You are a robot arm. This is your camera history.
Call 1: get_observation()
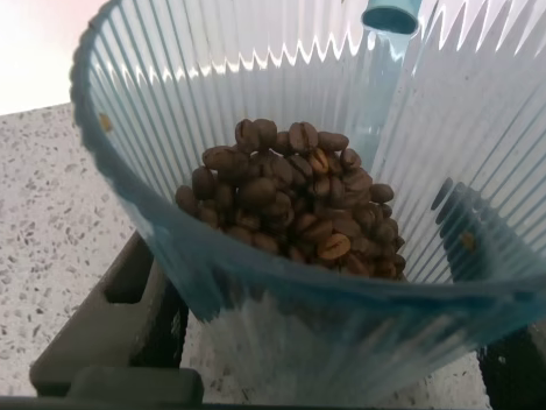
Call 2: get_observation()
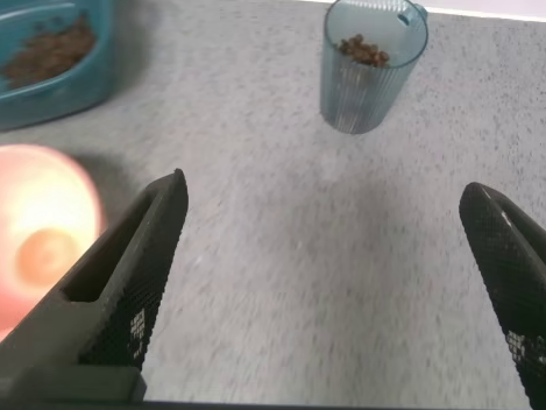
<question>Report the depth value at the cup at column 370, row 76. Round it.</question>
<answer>0.30 m</answer>
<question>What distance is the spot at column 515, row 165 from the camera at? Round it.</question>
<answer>0.37 m</answer>
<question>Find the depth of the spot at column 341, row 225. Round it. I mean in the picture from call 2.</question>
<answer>0.35 m</answer>
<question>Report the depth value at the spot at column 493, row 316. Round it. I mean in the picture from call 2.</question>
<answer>0.32 m</answer>
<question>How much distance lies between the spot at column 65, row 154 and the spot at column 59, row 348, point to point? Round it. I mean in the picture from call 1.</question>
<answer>0.15 m</answer>
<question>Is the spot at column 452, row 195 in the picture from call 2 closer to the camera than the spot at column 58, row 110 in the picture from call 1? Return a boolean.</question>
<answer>False</answer>
